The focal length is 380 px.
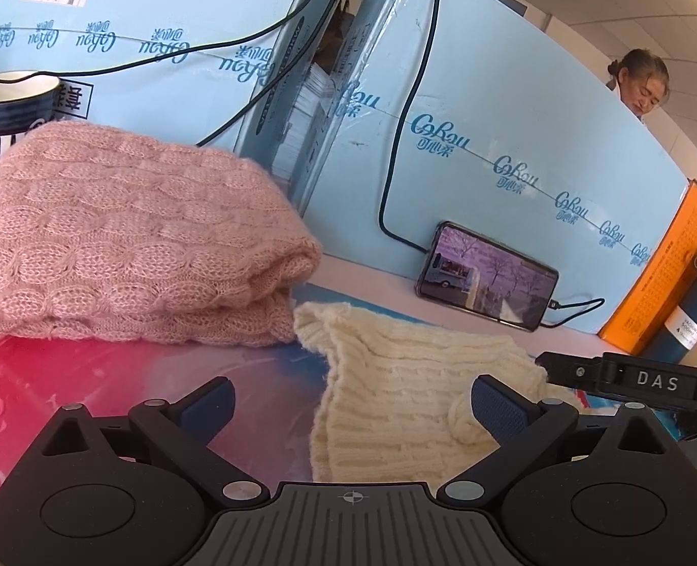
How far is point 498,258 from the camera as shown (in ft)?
1.16

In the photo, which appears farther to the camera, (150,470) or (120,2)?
(120,2)

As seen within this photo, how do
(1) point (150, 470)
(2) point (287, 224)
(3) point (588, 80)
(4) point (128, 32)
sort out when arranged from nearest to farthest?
(1) point (150, 470) → (2) point (287, 224) → (4) point (128, 32) → (3) point (588, 80)

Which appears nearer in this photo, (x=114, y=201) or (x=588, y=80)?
(x=114, y=201)

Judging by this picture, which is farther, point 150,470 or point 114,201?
point 114,201

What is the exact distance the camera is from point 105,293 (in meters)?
0.14

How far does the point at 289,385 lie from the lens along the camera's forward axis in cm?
19.5

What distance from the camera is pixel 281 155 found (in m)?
0.47

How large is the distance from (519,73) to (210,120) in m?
0.27

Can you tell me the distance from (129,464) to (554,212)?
399mm

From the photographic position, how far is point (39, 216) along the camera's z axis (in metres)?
0.13

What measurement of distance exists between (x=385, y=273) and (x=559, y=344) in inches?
9.16

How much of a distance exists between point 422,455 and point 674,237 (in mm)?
515

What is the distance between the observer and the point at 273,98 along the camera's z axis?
1.050 ft

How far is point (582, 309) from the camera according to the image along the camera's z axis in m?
0.43

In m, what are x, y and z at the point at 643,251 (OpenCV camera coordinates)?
(0.400, -0.045, 0.400)

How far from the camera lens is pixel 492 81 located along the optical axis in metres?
0.27

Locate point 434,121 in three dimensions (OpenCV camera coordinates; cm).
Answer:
(7.0, -13.3, 28.7)

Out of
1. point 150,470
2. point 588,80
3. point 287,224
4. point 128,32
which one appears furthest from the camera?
point 588,80

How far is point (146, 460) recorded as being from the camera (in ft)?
0.25

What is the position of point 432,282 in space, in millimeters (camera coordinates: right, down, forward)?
(78, -1, 345)

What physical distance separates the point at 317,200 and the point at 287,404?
18.6 centimetres

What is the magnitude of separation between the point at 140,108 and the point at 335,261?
0.23 m
